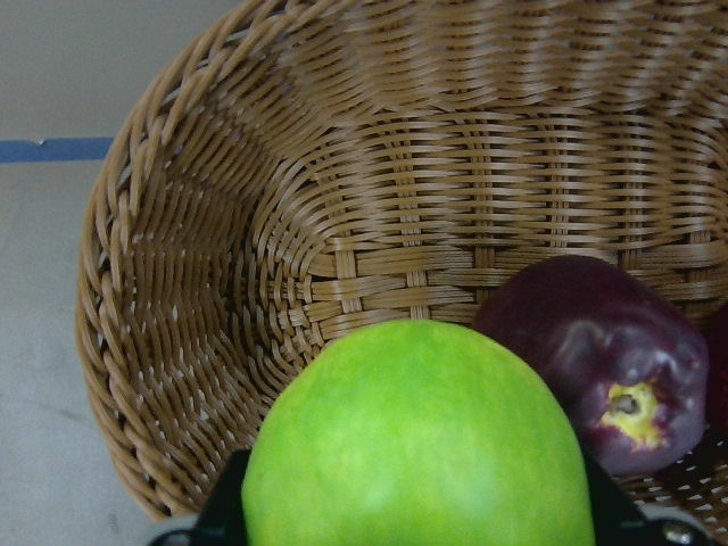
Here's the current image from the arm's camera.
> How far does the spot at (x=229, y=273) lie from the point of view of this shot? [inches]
About 9 in.
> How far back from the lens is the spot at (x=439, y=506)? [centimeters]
Roughly 11 cm from the viewpoint.
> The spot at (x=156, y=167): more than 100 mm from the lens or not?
yes
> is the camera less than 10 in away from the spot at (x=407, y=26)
yes
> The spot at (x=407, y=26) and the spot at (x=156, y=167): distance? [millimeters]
103 mm or so.
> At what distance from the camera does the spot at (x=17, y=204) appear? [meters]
Roughly 0.23 m from the viewpoint.
